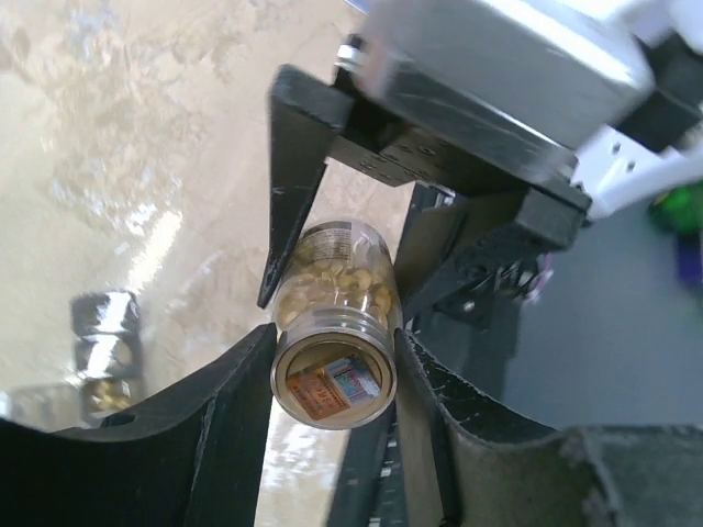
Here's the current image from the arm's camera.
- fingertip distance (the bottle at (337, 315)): 1.7 cm
